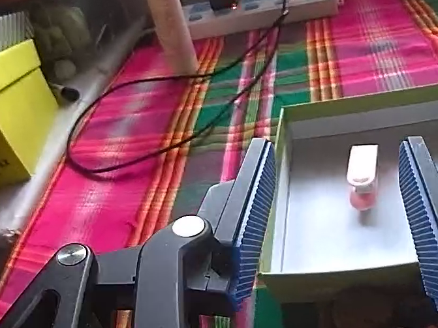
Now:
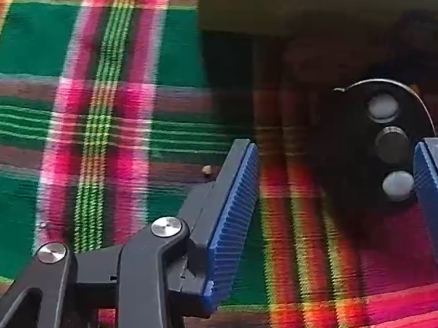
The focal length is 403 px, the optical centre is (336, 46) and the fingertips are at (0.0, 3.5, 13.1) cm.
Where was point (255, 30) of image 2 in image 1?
[316, 299]
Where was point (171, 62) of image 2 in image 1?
[262, 326]
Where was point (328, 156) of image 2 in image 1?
out of view
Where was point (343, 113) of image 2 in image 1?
out of view
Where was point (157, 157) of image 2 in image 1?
out of view
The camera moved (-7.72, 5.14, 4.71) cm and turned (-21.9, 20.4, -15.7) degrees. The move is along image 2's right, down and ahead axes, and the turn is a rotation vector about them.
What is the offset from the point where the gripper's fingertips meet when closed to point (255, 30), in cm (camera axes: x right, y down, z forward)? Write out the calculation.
Same point in image 1: (316, 299)
Lens distortion: too large to triangulate
Estimated depth ≈ 15.5 cm
Right of the camera = (x - centre x) × depth / focal length = (255 - 336) × 15.5 / 403 = -3.1 cm
Down from the camera = (y - centre y) × depth / focal length = (30 - 46) × 15.5 / 403 = -0.6 cm
From the fingertips = (right, down, depth) - fingertips = (-3.1, -0.6, 15.5) - (0.0, 3.5, 13.1) = (-3.1, -4.1, 2.4) cm
Between the fingers? no
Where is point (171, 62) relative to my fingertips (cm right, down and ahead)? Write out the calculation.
Same point in image 1: (262, 326)
Lens distortion: too large to triangulate
Estimated depth ≈ 14.4 cm
Right of the camera ≈ -6.3 cm
Down from the camera ≈ 0.6 cm
From the fingertips = (right, down, depth) - fingertips = (-6.3, 0.6, 14.4) - (0.0, 3.5, 13.1) = (-6.3, -2.9, 1.3) cm
Between the fingers? no
